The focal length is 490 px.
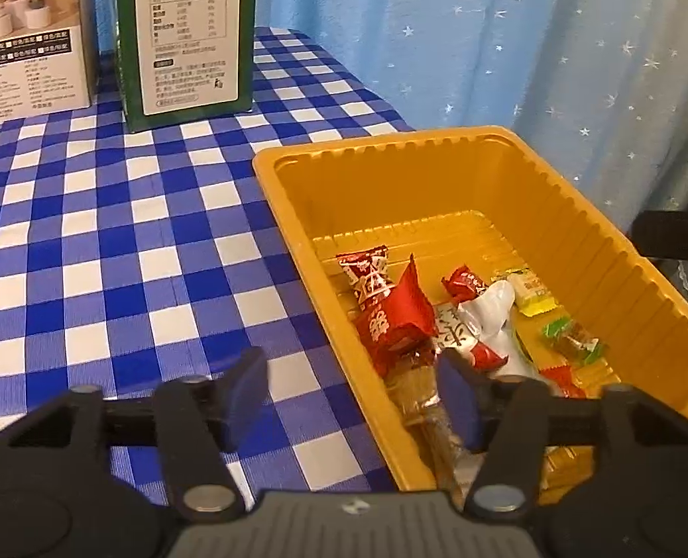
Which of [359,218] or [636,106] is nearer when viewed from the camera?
[359,218]

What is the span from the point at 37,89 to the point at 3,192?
0.472ft

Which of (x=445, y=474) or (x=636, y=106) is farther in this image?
(x=636, y=106)

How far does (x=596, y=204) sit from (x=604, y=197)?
0.076 ft

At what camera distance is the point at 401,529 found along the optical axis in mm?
57

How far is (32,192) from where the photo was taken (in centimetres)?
34.3

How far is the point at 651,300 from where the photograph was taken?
0.267 metres

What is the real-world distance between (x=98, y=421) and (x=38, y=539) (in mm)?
34

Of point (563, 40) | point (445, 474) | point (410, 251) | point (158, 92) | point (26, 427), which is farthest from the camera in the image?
point (563, 40)

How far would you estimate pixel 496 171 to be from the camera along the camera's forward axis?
37.5 centimetres

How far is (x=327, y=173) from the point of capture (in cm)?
32.6

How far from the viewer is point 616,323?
0.953 ft

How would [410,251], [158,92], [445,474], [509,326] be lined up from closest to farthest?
[445,474], [509,326], [410,251], [158,92]

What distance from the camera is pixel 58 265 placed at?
0.980 ft

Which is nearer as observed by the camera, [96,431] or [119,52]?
[96,431]

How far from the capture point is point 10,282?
0.282m

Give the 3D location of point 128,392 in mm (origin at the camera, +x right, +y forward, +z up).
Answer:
(-117, 249, -64)

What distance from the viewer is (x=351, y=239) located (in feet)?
1.161

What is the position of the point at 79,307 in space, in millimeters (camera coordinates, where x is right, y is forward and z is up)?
(-166, 280, -21)

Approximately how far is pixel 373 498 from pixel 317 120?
17.26 inches

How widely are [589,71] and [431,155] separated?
658mm

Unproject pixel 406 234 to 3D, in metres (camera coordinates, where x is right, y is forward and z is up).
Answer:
(0.046, 0.364, 0.033)

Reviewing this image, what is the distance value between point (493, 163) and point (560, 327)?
0.480 feet
